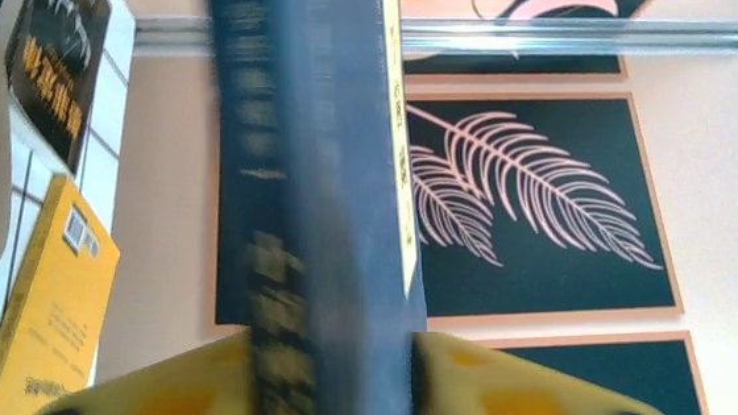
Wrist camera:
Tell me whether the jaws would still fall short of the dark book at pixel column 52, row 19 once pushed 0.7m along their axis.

no

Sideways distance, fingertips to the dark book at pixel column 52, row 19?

left 0.239m

